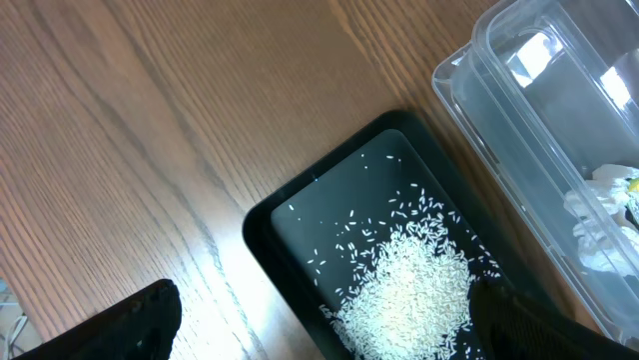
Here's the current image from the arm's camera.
Operator: from the fingertips, is the black tray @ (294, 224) under 29 cm away
(yes/no)
Robot: yes
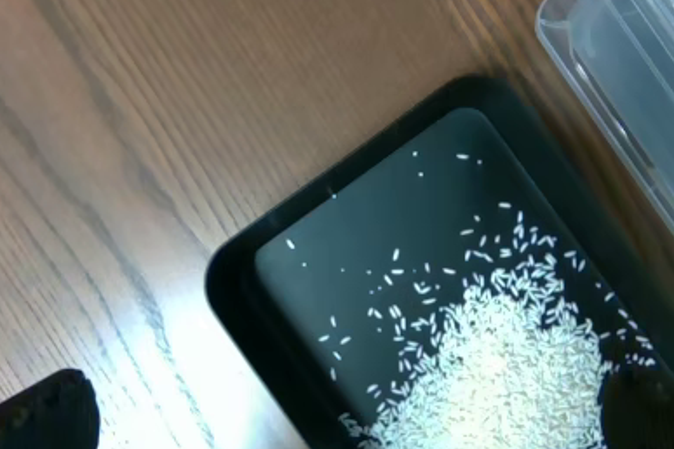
Operator: from the fingertips, is the black tray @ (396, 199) under 10 cm away
(yes/no)
Robot: no
